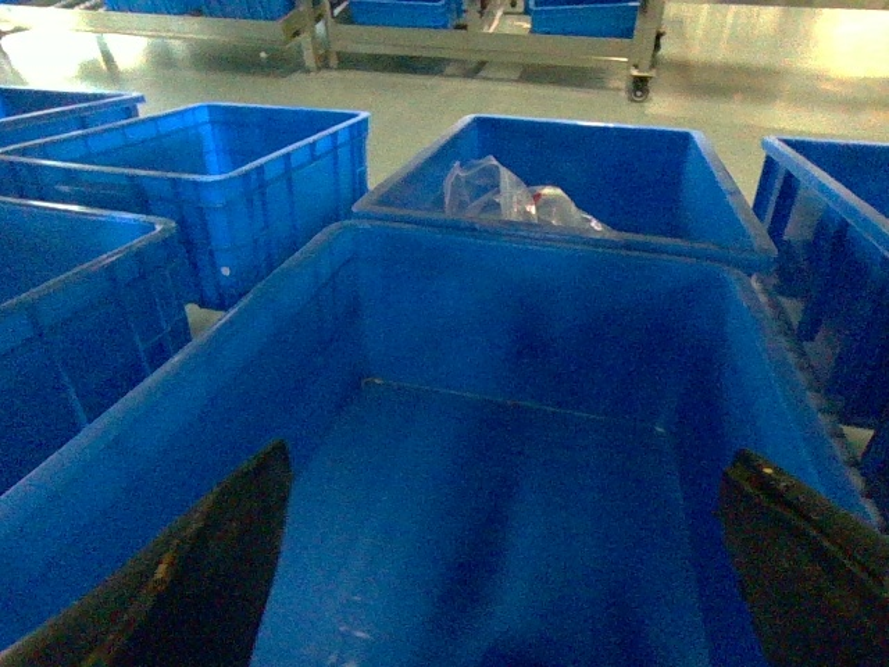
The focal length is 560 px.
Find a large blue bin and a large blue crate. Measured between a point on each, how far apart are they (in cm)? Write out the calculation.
Large blue bin: pixel (514, 416), depth ~ 49.9 cm
Large blue crate: pixel (252, 179), depth ~ 61.9 cm
Gap in the image plane ~ 37.1 cm
Depth gap = 61.9 - 49.9 = 12.0 cm
Straight-line distance = sqrt(gap in the image plane**2 + depth gap**2) = sqrt(37.1**2 + 12.0**2) = 39.0 cm
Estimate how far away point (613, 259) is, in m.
0.434
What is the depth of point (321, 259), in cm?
42.5
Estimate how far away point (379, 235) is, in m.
0.465
